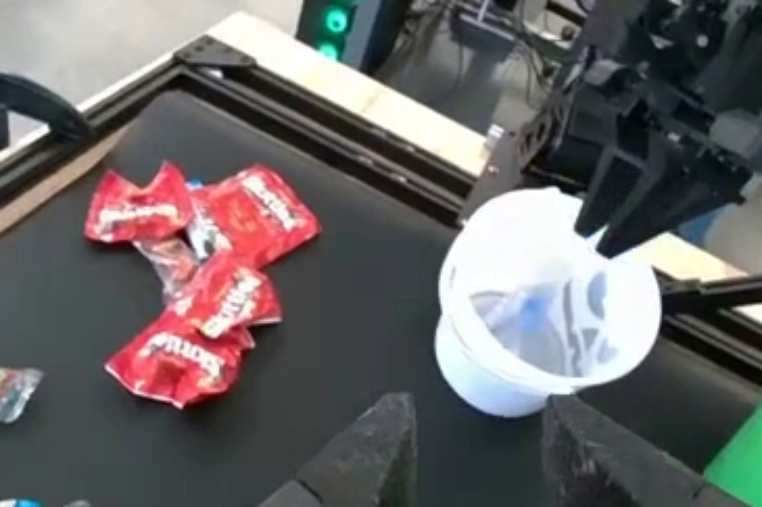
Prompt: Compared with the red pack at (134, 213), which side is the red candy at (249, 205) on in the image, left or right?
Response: Right.

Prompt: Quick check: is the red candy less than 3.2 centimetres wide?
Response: No.

